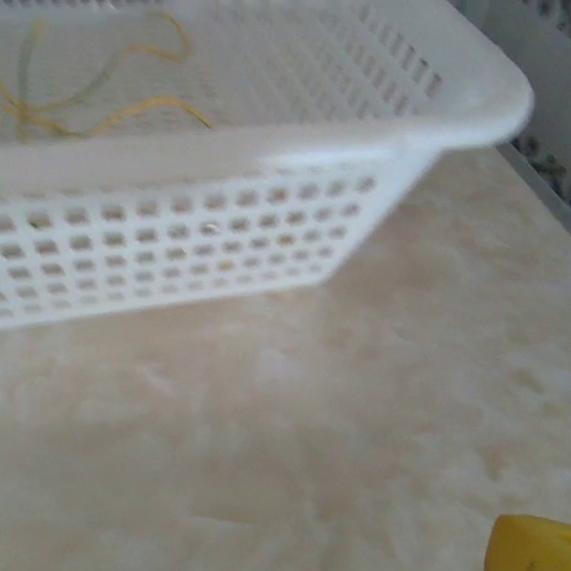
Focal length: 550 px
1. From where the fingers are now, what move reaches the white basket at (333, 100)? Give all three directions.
right by 0.055 meters, up by 0.062 meters, forward by 0.211 meters
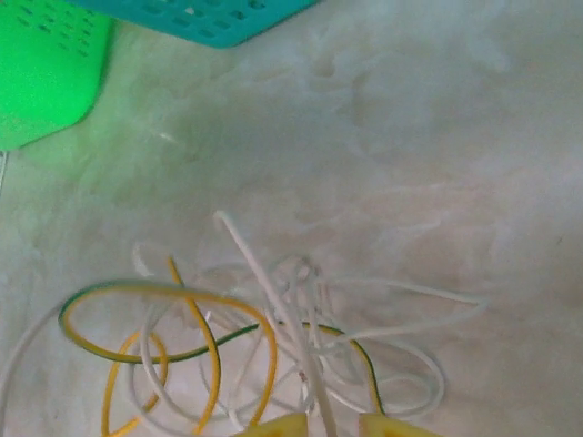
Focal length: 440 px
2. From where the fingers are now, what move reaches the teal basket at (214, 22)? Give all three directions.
left by 0.051 meters, up by 0.088 meters, forward by 0.147 meters
